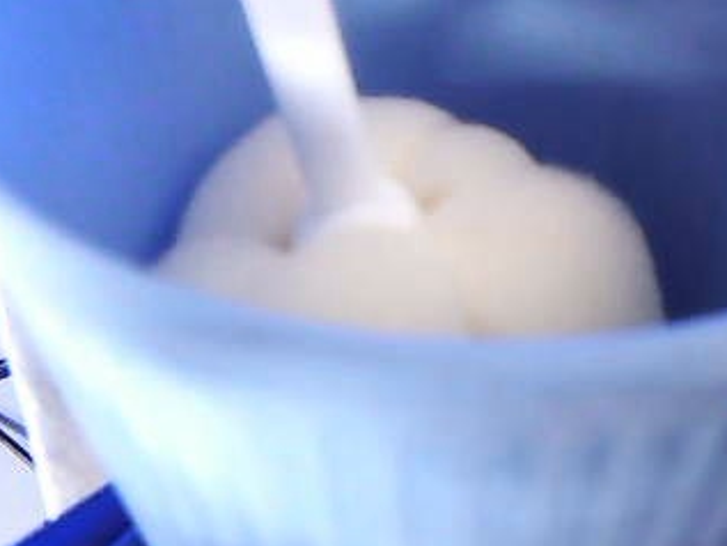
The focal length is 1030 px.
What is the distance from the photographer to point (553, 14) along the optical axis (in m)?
0.115

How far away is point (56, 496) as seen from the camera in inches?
7.48

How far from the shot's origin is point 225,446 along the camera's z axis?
0.068m

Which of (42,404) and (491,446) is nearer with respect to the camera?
(491,446)

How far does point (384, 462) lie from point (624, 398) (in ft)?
0.051

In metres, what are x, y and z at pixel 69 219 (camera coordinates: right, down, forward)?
(-0.025, -0.005, 0.093)

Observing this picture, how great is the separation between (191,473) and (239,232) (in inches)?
1.27

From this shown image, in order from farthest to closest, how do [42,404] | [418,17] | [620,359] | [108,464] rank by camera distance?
[42,404], [418,17], [108,464], [620,359]

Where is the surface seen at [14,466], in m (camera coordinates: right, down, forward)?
(-0.293, 0.165, 0.917)

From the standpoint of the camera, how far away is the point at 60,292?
0.064 metres

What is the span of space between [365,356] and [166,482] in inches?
0.91

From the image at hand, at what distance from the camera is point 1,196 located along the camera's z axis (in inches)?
2.63

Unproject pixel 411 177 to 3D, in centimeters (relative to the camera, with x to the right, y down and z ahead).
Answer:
(0.5, -0.9, 10.2)

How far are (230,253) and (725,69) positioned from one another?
0.177 ft

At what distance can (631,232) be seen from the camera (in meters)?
0.103

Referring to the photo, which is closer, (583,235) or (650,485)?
(650,485)

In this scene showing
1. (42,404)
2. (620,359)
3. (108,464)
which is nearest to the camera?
(620,359)

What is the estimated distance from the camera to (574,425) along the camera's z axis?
0.062 m

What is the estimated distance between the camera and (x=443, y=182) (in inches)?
3.95

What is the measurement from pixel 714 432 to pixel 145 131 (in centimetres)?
6.2

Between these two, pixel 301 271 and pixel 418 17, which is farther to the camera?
pixel 418 17

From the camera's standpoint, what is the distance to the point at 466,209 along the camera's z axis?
0.098 metres
